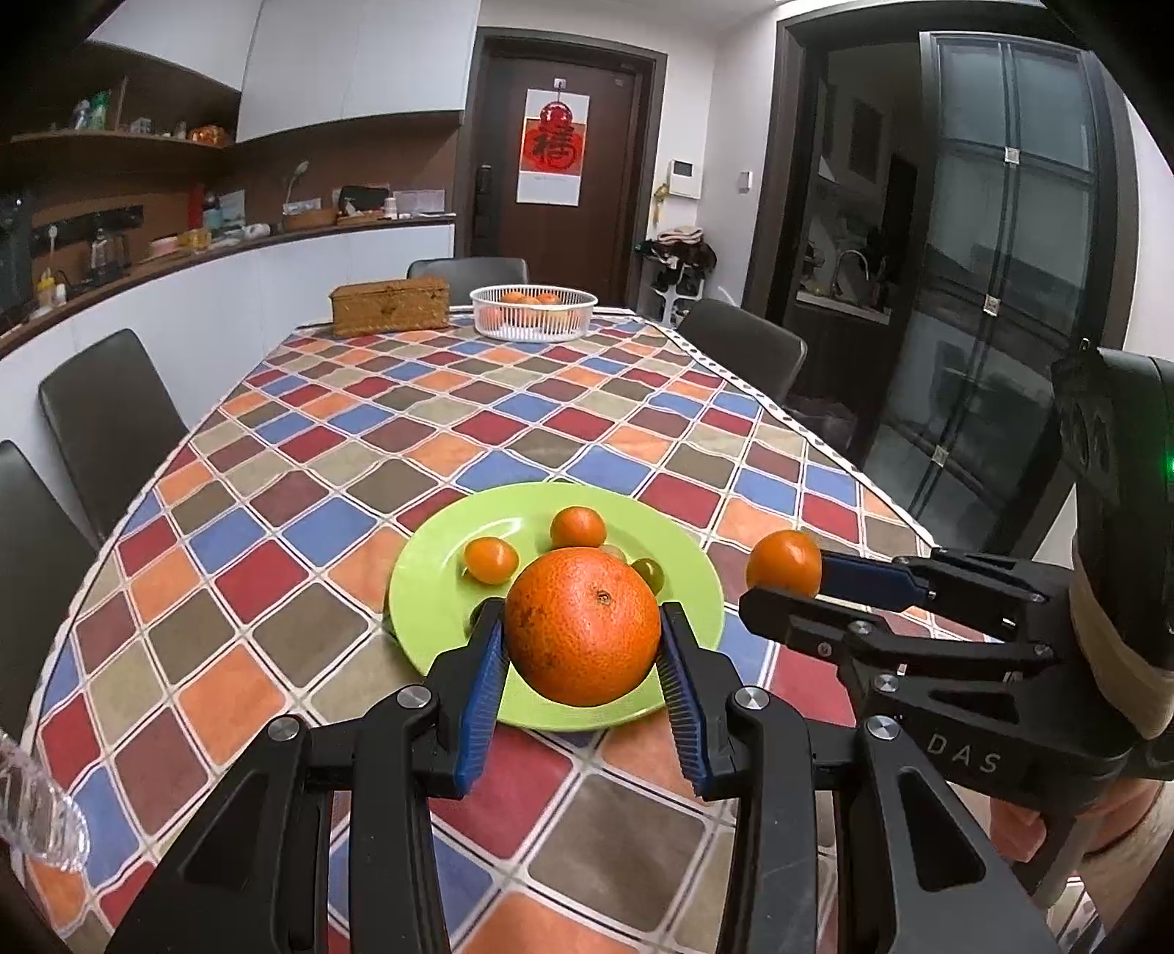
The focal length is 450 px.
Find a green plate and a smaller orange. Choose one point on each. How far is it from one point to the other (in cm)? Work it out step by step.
Green plate: at (434, 597), depth: about 27.3 cm
Smaller orange: at (491, 561), depth: about 28.7 cm
Difference across the image: about 4.2 cm
Depth difference = 28.7 - 27.3 = 1.4 cm
Straight-line distance = sqrt(difference across the image^2 + depth difference^2) = sqrt(4.2^2 + 1.4^2) = 4.4 cm
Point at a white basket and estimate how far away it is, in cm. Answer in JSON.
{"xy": [499, 319], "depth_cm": 79.3}
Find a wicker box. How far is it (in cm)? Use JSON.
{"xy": [401, 303], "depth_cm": 80.7}
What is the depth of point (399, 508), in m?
0.364
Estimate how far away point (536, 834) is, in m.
0.170
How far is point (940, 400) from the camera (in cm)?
104.2
